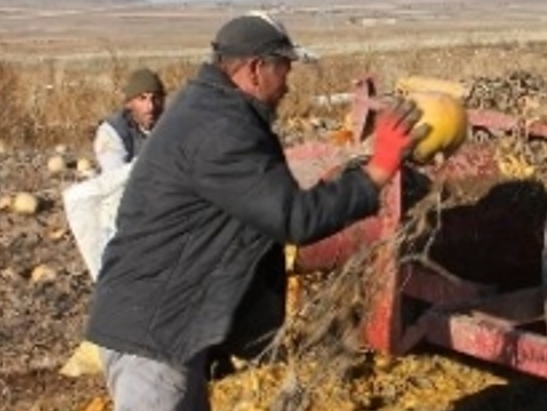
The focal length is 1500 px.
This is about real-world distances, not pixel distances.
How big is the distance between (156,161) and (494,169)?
2429 millimetres

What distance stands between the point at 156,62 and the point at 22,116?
73.9 feet

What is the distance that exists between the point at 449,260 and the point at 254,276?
179 centimetres

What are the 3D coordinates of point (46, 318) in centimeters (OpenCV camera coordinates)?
(-140, 70, 950)

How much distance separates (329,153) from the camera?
6.25m

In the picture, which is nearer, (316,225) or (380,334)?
(316,225)

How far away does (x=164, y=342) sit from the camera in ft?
15.5

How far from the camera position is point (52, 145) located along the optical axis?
1922cm

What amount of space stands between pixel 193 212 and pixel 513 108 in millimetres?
3763

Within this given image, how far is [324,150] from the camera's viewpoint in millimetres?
6291

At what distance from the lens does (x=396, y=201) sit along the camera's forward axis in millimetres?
5491

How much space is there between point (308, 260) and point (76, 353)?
2.49 metres

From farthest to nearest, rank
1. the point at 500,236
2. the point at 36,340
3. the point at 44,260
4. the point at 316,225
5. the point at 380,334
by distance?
the point at 44,260 > the point at 36,340 > the point at 500,236 > the point at 380,334 > the point at 316,225

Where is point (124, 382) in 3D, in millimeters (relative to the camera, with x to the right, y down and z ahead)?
(-467, 557, 4818)

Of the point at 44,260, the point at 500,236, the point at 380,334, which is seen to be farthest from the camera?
the point at 44,260

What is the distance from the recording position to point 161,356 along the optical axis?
472cm

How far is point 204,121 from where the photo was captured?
4.68 meters

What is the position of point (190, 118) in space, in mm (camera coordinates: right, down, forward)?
(-256, -271, 4717)

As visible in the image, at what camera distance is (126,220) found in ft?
15.9

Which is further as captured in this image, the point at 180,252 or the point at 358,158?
the point at 358,158

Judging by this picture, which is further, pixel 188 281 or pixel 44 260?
pixel 44 260

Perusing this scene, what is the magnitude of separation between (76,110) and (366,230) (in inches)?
623

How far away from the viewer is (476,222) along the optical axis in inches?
259
